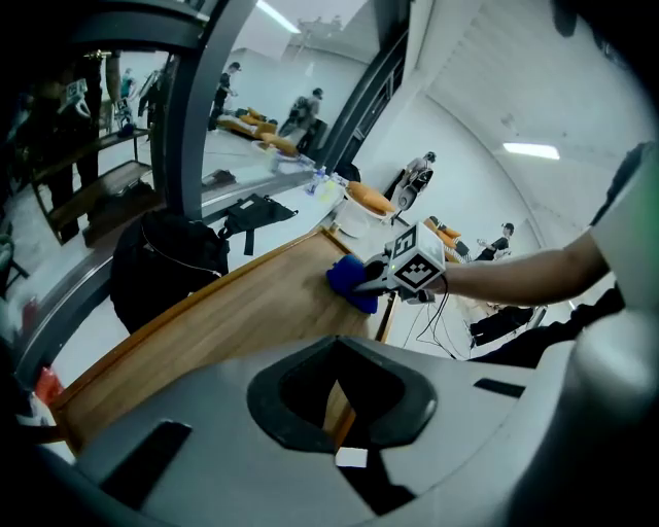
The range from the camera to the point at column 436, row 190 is 284.7 centimeters.
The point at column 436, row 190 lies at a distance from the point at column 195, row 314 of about 395.9 centimeters.
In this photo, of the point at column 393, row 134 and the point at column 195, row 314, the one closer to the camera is the point at column 195, row 314.
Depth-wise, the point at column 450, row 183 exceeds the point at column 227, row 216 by 203.7 centimeters.
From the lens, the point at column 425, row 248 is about 20.1 centimeters away.
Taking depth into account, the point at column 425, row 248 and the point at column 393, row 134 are 295.7 centimeters apart.
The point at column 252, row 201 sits 70.1 centimeters from the camera.
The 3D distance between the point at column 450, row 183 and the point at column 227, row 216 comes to 394.3 centimeters.
